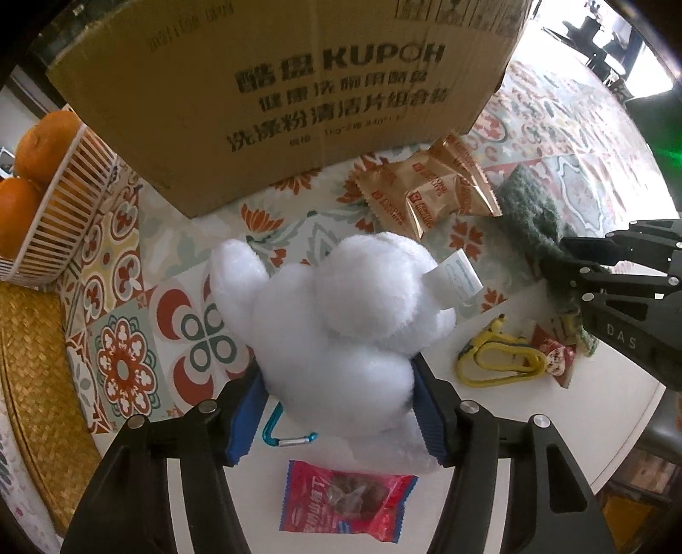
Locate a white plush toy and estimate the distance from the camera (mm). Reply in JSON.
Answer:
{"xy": [337, 315], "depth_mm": 86}

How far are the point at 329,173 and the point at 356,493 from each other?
210 millimetres

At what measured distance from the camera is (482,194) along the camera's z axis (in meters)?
0.13

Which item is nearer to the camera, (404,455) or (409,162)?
(404,455)

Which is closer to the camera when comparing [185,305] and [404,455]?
[404,455]

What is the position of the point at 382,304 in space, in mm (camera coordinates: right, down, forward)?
(14, 5, 81)

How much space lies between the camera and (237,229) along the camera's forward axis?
0.17m

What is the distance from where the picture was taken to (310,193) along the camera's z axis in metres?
0.17

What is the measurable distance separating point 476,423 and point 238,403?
76 mm

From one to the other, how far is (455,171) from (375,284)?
0.10 metres

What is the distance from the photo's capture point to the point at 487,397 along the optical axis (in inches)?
5.71

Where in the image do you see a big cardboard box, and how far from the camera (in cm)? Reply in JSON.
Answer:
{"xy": [273, 94], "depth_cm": 9.2}

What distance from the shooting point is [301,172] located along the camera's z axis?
0.542ft

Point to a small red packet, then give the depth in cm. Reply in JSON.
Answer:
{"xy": [554, 358], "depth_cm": 13.0}

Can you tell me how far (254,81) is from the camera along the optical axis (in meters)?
0.08

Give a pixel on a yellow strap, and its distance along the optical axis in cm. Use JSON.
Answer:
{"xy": [495, 362], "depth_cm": 13.7}

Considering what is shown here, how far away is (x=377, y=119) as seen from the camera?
0.437 ft

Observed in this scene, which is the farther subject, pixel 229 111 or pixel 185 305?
pixel 185 305

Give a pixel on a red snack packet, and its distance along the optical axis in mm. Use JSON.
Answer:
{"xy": [345, 503], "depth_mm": 117}

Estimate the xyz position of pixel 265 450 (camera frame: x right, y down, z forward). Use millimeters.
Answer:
(-47, 103, 142)

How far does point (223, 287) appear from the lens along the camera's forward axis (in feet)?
0.36

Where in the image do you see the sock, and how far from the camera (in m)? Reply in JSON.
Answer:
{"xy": [533, 213], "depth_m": 0.144}

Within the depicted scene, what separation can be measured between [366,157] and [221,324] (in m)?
0.15
